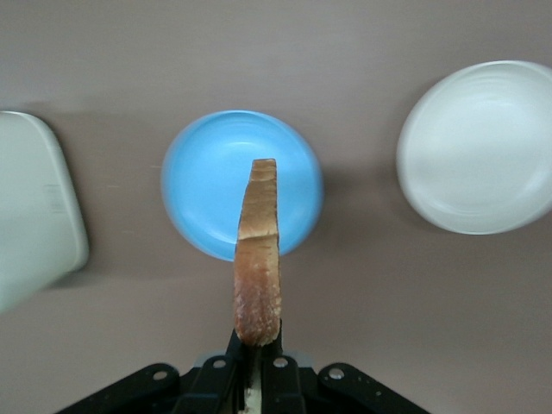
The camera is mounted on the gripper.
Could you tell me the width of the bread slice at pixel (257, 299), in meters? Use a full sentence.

From the image, the width of the bread slice at pixel (257, 299) is estimated at 0.017 m.

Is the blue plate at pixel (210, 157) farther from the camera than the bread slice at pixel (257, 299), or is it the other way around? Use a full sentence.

For the blue plate at pixel (210, 157) versus the bread slice at pixel (257, 299), the deeper object is the blue plate.

